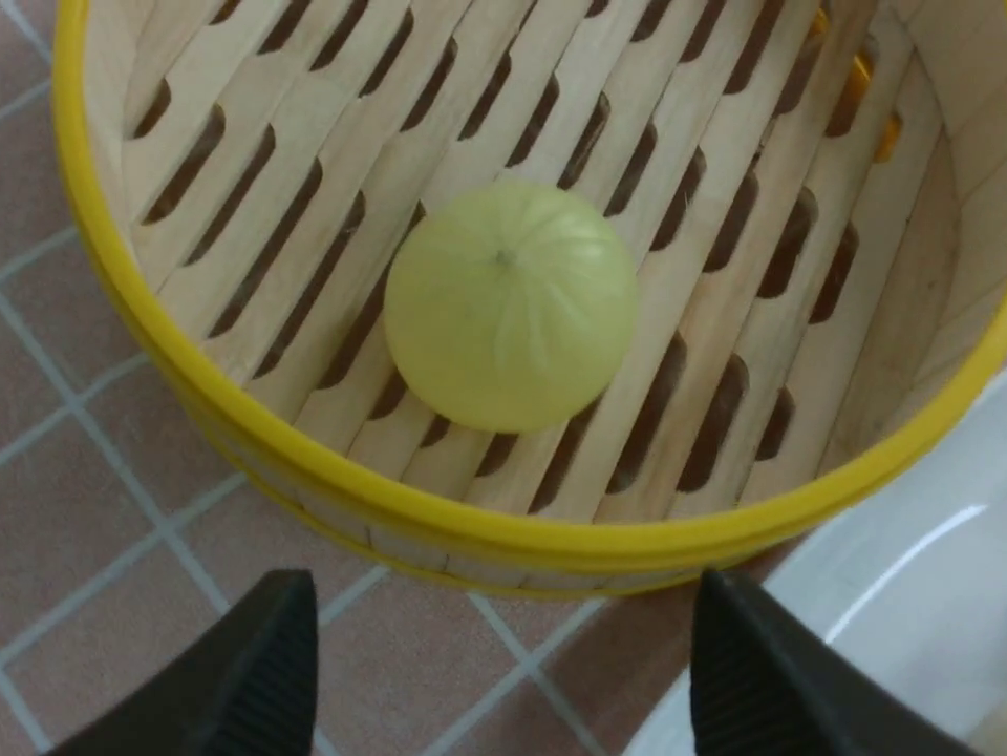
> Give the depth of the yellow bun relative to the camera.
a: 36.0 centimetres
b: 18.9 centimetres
b: 18.9 centimetres
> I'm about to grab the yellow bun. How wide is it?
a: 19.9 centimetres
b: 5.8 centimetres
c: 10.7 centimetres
b: 5.8 centimetres
